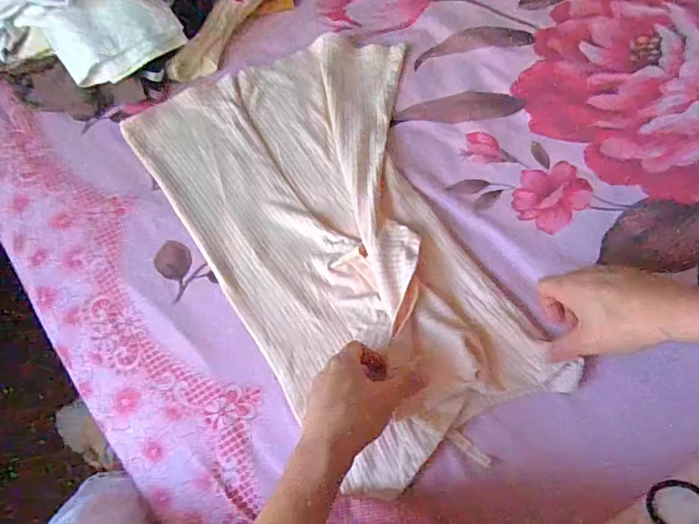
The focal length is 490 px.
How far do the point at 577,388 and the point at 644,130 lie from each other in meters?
0.339

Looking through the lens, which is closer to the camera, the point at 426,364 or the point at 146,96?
the point at 426,364

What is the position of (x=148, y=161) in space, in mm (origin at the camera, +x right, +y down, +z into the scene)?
(-247, -124, 630)

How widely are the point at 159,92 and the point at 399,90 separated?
32.0 centimetres

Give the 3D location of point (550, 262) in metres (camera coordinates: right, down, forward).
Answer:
(0.224, 0.000, 0.529)

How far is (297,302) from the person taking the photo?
0.535 metres

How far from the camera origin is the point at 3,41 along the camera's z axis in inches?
26.03

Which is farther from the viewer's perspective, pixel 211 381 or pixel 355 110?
pixel 355 110

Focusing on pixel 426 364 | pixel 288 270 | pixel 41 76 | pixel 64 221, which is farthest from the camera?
pixel 41 76

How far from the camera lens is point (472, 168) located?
591 mm

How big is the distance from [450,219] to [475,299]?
4.18 inches

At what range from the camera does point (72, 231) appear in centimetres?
61.0

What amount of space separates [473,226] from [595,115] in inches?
8.85

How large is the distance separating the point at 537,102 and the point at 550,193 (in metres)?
0.136

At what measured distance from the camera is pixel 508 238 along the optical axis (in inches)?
21.55

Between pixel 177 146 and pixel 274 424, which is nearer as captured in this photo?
pixel 274 424

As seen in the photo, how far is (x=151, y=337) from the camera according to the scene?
54.6cm

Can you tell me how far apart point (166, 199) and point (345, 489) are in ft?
1.286

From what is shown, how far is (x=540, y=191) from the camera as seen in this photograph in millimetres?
567

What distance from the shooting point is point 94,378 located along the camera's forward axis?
54.5cm

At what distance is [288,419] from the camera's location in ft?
1.632

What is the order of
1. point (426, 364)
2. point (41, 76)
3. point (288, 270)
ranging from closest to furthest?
point (426, 364) < point (288, 270) < point (41, 76)

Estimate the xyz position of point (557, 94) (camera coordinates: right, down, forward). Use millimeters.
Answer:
(272, -218, 622)
